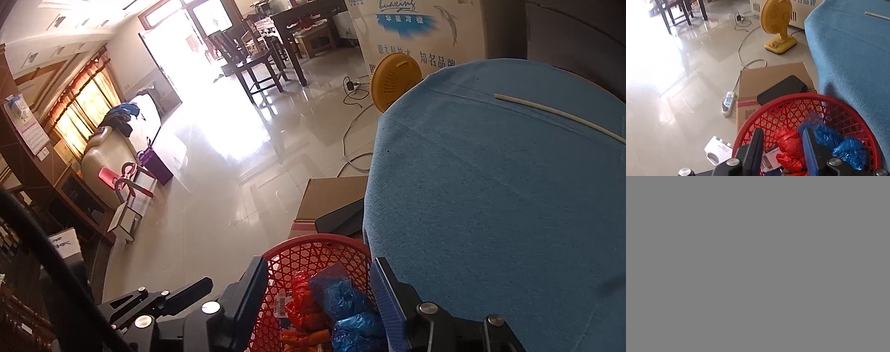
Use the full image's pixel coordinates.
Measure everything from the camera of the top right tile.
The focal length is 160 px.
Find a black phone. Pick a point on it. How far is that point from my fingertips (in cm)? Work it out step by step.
Where the fingertips would meet: pixel (780, 133), depth ~ 13.1 cm
Black phone: pixel (782, 88), depth ~ 47.5 cm
Ahead = object depth - fingertip depth = 47.5 - 13.1 = 34.4 cm
Right of the fingertips ~ 0.6 cm
Down from the fingertips ~ -4.4 cm
Total distance = sqrt(ahead**2 + right**2 + down**2) = sqrt(34.4**2 + 0.6**2 + (-4.4)**2) = 34.7 cm
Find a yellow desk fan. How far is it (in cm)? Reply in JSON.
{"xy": [777, 23], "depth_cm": 115.7}
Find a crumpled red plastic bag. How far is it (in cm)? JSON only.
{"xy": [790, 147], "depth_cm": 27.1}
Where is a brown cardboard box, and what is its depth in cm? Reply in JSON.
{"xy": [772, 77], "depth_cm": 51.6}
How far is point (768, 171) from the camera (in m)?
0.296
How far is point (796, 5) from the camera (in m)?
1.261
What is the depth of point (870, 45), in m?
0.306
